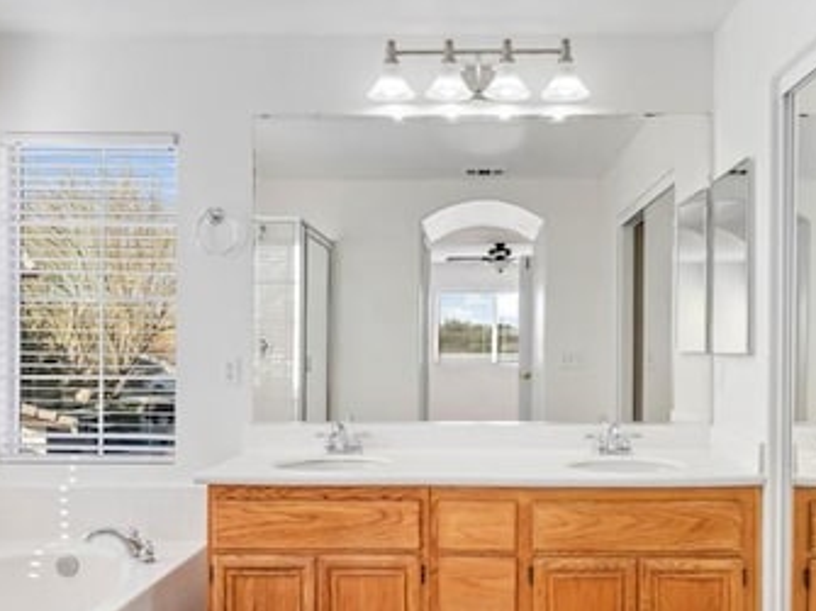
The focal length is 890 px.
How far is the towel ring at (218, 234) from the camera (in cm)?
352.5
